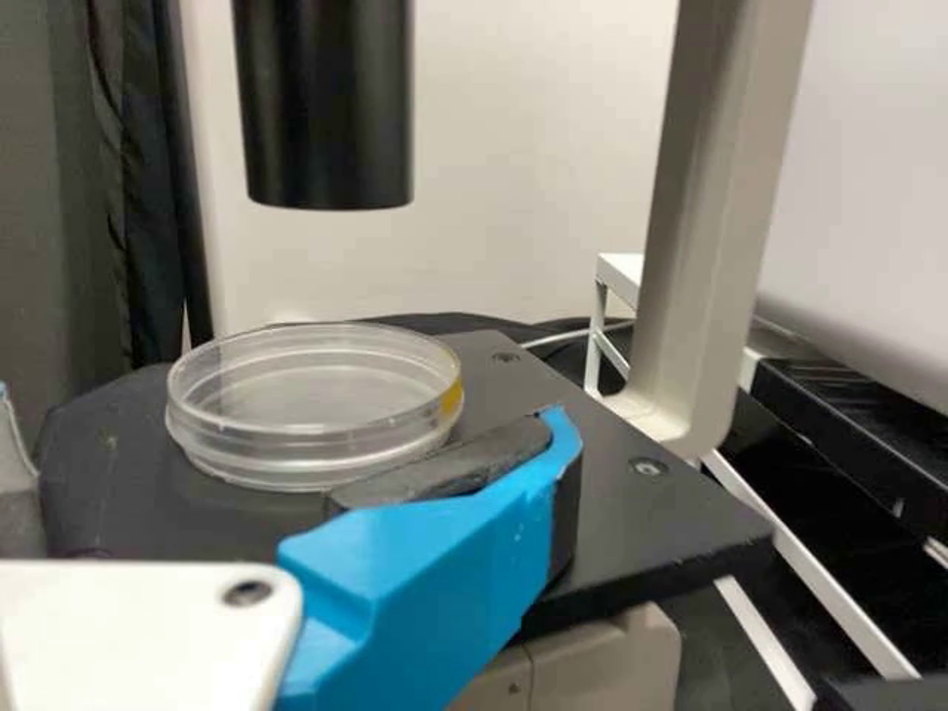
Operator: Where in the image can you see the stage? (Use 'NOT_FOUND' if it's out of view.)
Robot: (x=637, y=519)
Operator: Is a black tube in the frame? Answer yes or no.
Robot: Yes.
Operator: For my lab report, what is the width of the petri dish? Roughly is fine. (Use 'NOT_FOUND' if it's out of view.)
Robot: About 9 cm.
